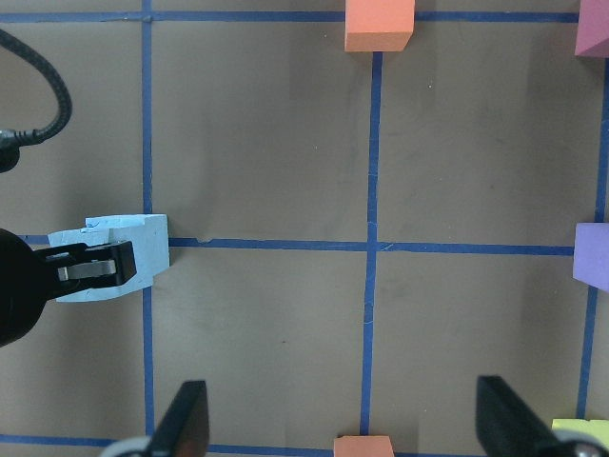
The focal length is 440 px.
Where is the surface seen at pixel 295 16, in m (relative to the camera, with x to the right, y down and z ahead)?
(-0.011, -0.218, 0.455)

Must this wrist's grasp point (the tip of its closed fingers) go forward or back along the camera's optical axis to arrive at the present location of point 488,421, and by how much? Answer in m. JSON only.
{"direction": "back", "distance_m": 0.025}

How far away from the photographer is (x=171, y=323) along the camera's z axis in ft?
1.62

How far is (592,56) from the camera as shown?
1.463 ft

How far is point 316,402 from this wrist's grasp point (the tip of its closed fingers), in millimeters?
363

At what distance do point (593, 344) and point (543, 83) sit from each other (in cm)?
28.3

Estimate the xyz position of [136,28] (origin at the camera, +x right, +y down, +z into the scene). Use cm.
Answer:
(-17.8, -21.0, 46.3)

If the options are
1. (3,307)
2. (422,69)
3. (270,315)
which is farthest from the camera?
(270,315)

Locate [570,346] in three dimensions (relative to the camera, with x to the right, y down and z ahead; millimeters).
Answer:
(286, 127, 477)

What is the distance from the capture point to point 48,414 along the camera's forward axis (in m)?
0.51

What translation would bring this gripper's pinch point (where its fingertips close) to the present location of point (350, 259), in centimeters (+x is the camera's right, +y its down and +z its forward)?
(3.6, -2.4, 31.8)

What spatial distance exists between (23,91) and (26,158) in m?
0.07

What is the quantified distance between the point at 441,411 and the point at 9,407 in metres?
0.50

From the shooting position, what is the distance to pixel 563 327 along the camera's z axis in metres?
0.47

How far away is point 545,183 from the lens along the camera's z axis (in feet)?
1.51

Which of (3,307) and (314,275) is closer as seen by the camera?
(3,307)

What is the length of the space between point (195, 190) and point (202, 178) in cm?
1.5

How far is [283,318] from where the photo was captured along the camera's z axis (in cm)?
48.7

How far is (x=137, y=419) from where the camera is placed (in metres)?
0.51

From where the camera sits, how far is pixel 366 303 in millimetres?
482

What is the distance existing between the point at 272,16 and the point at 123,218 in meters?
0.25

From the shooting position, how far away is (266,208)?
0.48 m

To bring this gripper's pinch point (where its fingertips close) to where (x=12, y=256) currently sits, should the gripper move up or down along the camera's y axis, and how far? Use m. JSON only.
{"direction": "up", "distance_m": 0.041}

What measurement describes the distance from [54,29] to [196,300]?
0.33 m

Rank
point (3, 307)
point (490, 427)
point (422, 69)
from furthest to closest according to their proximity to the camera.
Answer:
1. point (422, 69)
2. point (3, 307)
3. point (490, 427)

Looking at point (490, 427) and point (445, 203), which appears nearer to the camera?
point (490, 427)

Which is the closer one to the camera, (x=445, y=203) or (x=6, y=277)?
(x=6, y=277)
